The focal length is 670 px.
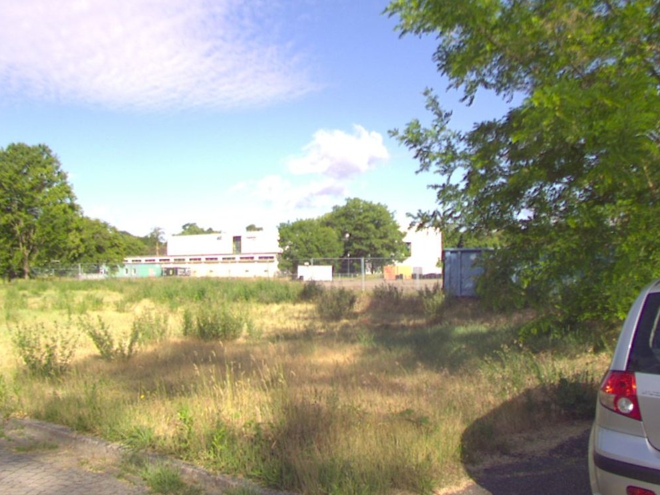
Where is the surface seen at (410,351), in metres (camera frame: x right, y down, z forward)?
(1.27, 1.60, 10.57)

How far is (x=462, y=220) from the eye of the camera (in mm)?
8755

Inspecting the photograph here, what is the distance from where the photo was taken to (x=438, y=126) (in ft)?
35.0

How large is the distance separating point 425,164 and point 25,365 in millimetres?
7000

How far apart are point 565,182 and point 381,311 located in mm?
9141

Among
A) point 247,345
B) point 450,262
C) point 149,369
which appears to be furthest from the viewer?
point 450,262

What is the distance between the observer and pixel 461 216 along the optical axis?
864 centimetres

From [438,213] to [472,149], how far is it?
6.17ft

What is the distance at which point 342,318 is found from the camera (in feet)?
54.8

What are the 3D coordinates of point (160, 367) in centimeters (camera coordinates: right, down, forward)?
(-261, 181, 1017)

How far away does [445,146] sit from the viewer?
10.5 meters

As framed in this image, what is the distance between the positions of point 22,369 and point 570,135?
26.4ft

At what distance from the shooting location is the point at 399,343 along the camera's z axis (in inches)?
436

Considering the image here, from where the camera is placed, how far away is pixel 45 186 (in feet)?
179

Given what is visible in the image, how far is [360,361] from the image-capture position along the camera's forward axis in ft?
31.8

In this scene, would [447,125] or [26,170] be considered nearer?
[447,125]

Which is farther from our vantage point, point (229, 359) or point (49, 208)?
point (49, 208)

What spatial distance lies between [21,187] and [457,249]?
4117 cm

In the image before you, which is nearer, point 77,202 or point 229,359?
point 229,359

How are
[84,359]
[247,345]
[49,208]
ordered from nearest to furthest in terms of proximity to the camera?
1. [84,359]
2. [247,345]
3. [49,208]

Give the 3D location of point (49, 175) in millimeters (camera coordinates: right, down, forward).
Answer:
(-22344, -5592, 52410)

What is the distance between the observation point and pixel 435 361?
364 inches

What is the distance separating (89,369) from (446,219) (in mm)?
5778
